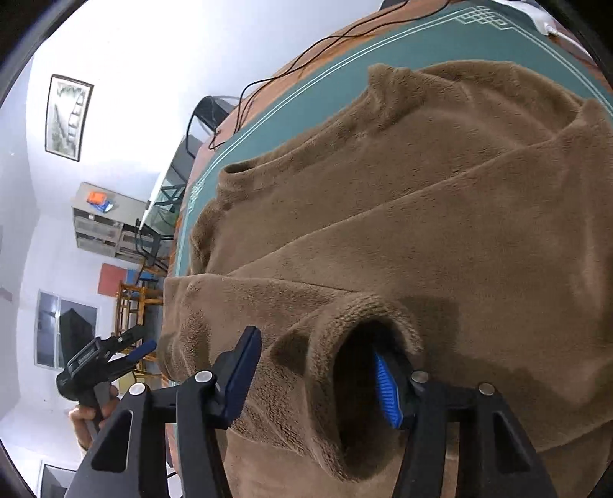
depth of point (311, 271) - 0.16 m.
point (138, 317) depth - 2.63 m.
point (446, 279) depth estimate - 0.10 m.
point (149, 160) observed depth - 2.01 m.
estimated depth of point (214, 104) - 1.45 m.
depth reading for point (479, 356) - 0.08 m.
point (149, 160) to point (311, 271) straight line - 2.89 m.
